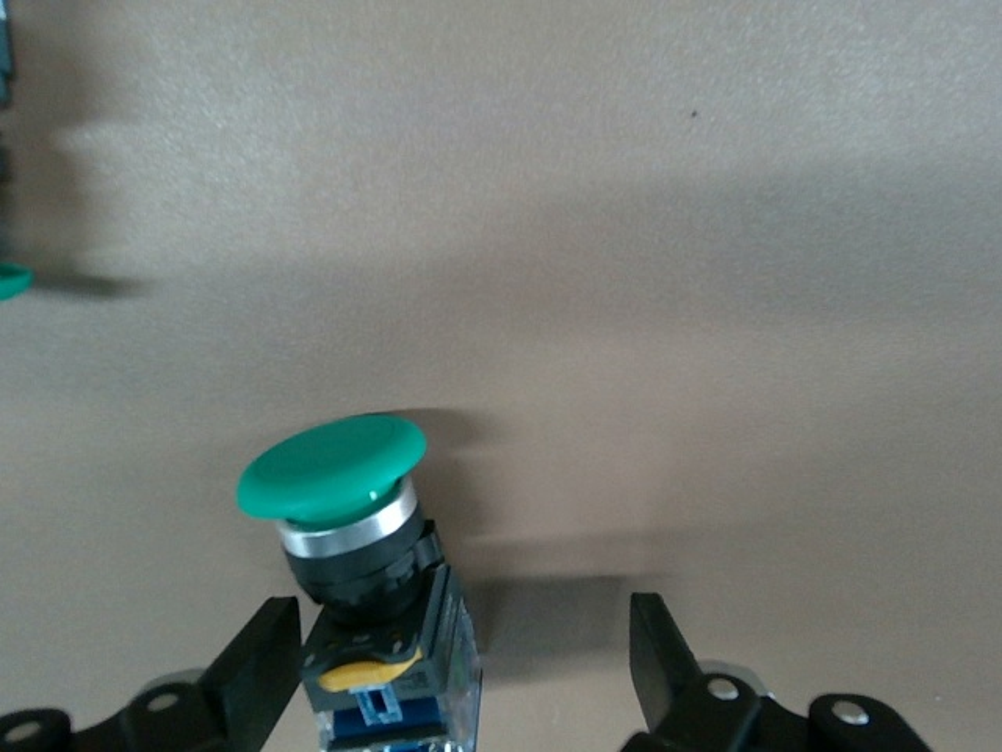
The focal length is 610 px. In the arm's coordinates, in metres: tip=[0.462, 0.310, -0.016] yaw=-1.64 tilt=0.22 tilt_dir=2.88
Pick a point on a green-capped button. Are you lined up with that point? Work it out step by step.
Green-capped button: at (332, 473)
Where the gripper would land: (467, 612)
Offset right in the image ≈ -0.022 m
Offset up in the image ≈ 0.057 m
Image right, in the arm's axes = (cos(yaw), sin(yaw)) = (cos(-1.64), sin(-1.64)) = (-0.069, -0.998)
Image up, in the arm's axes = (-sin(yaw), cos(yaw)) = (0.998, -0.069)
Move = offset right × image right + offset up × image up = -0.022 × (-0.069, -0.998) + 0.057 × (0.998, -0.069) = (0.058, 0.018) m
New position = tip + move = (0.462, 0.310) + (0.058, 0.018) = (0.520, 0.328) m
Length of the move = √(0.058² + 0.018²) = 0.061 m
Lined up (within 0.02 m)? 0.061 ≥ 0.02, so no
